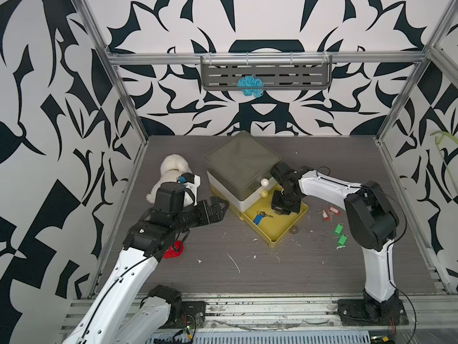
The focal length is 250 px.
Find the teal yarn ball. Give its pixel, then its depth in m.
(251, 85), 0.929 m
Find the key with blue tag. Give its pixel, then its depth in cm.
(259, 216), 95.5 cm
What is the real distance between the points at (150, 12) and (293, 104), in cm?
65.0
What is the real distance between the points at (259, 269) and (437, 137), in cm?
76.4
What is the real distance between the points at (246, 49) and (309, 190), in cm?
58.4
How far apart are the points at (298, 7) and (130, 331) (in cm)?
99.8
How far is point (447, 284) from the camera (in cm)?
85.5
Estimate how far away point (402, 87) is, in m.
1.058
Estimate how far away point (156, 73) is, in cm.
101.1
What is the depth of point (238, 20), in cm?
85.9
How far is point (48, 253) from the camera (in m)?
0.699
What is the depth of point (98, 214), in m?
0.906
